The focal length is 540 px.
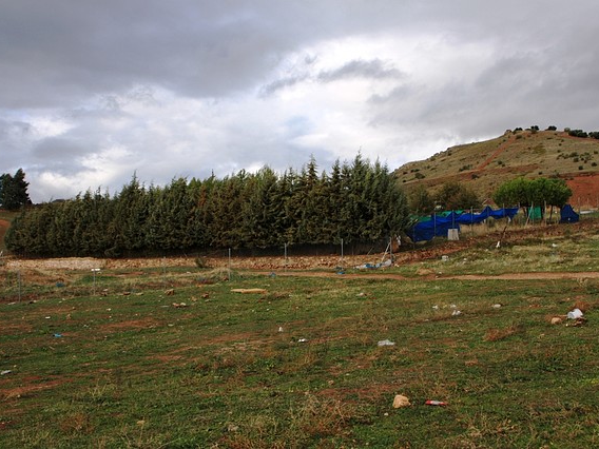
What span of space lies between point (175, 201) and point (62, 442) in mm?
41211

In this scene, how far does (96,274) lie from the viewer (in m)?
38.1

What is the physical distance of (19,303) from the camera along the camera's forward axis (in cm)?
2352

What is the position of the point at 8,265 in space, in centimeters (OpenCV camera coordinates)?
(-2784, 390, 5206)

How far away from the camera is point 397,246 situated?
123 feet

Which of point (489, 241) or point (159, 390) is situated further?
point (489, 241)

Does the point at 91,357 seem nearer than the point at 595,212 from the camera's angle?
Yes

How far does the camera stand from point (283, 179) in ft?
136

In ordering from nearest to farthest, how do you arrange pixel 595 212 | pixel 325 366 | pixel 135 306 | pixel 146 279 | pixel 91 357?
pixel 325 366 → pixel 91 357 → pixel 135 306 → pixel 146 279 → pixel 595 212

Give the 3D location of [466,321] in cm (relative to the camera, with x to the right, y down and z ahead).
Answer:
(392, 229, 1253)

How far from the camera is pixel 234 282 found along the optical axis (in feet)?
89.2

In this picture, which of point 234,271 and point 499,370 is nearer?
point 499,370

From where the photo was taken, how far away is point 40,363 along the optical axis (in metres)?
12.2

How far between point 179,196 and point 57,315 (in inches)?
1126

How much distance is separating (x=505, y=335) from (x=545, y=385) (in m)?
3.23

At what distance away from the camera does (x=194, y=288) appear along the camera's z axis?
84.9 feet

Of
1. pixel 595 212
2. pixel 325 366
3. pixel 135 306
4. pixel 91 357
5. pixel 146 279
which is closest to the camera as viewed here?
pixel 325 366

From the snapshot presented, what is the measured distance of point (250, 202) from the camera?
4192 cm

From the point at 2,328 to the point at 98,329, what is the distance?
10.7 ft

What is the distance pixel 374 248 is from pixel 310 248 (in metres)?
4.95

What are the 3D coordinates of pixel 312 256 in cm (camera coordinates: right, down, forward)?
(95, 231, 3858)

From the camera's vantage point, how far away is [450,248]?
111 feet

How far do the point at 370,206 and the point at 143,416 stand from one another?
99.1 feet
